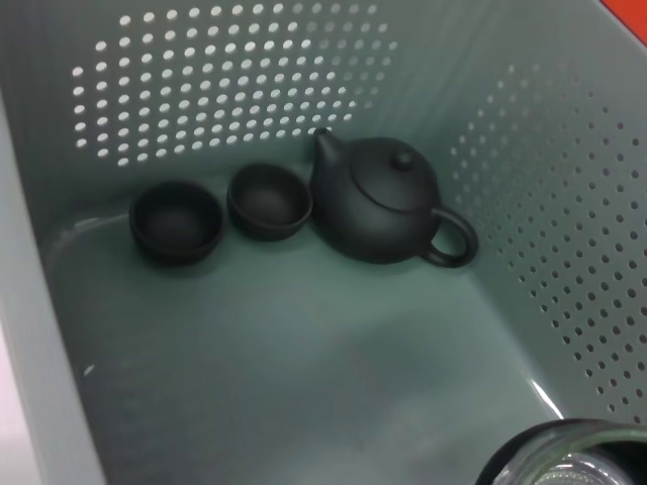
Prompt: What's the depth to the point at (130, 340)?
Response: 297 mm, roughly.

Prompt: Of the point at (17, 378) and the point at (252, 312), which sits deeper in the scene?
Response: The point at (252, 312) sits farther back.

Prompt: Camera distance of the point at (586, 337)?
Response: 321 mm, roughly.

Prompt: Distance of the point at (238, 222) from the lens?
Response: Approximately 338 mm.

